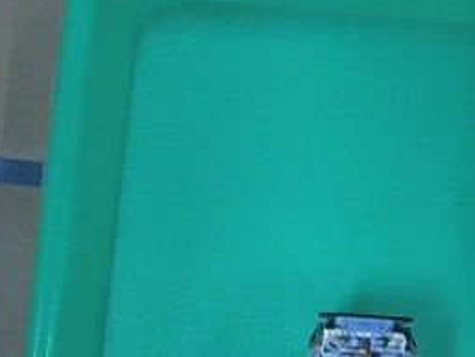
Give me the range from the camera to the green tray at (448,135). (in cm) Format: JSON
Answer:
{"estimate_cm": 31.4}
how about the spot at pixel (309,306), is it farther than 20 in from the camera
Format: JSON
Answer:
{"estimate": false}
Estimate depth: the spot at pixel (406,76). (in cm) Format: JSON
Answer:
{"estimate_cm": 31.9}
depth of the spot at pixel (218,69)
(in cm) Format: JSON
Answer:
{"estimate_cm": 32.8}
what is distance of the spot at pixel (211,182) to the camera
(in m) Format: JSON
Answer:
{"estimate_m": 0.323}
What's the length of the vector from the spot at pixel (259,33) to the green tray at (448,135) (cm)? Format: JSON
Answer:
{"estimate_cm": 8.1}
